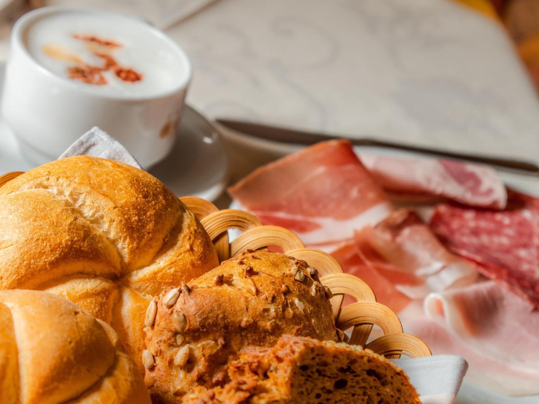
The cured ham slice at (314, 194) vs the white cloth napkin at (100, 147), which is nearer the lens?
The white cloth napkin is closer to the camera.

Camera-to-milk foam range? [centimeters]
46.6 cm or so.

